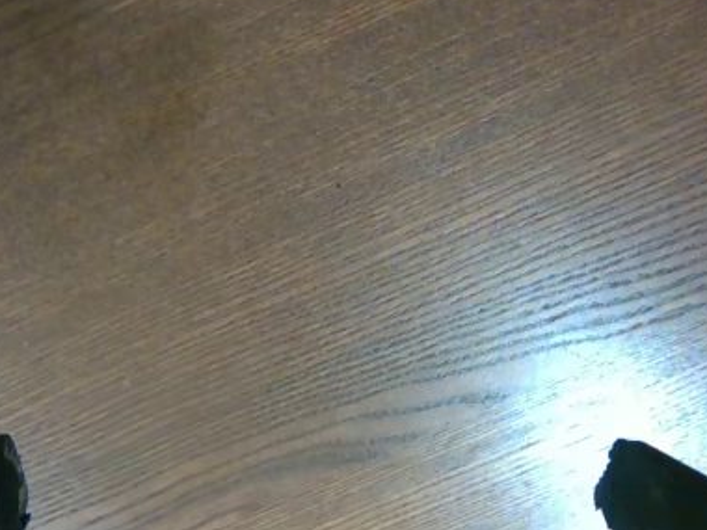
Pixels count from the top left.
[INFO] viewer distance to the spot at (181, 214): 18.9 centimetres
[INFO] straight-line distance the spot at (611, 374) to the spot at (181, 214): 15.9 centimetres
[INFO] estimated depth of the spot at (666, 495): 8.3 centimetres
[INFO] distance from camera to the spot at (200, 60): 17.9 centimetres
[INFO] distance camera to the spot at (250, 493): 21.4 centimetres
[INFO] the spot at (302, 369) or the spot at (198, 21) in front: the spot at (198, 21)
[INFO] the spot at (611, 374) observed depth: 22.1 centimetres
